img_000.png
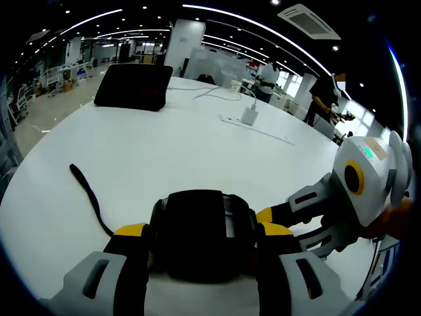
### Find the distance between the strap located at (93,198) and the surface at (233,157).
approximately 10 inches

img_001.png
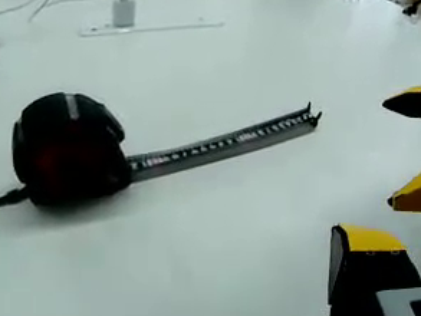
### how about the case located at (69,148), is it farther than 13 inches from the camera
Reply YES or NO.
NO

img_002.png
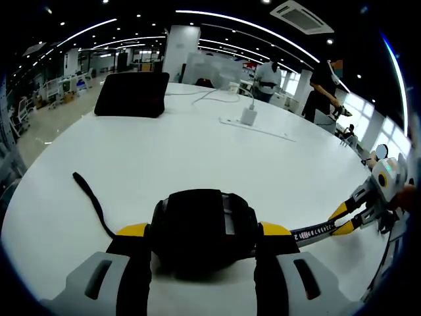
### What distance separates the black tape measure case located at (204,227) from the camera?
approximately 3 inches

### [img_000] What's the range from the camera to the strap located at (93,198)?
approximately 5 inches

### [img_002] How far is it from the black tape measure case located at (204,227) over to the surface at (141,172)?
approximately 7 inches

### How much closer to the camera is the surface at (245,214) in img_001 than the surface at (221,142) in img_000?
2 inches

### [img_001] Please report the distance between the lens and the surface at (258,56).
approximately 20 inches

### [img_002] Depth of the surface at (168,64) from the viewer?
approximately 152 inches

